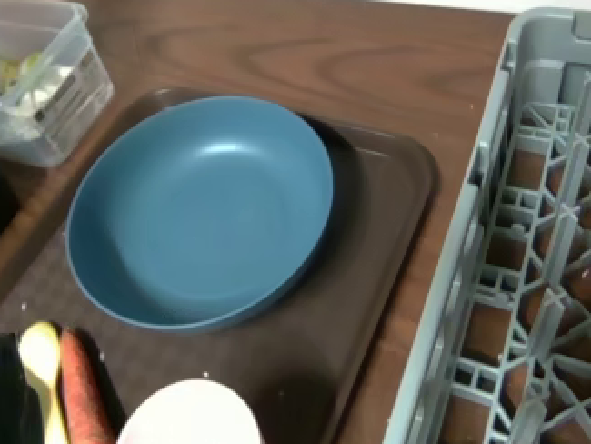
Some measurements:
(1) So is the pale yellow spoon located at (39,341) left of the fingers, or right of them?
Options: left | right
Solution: left
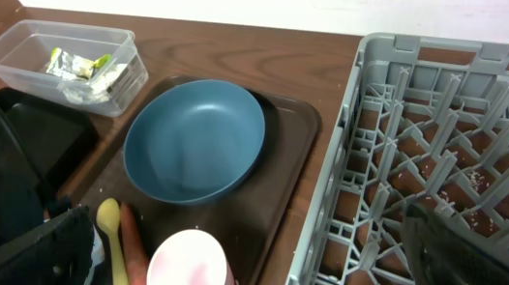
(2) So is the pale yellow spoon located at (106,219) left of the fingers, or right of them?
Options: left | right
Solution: left
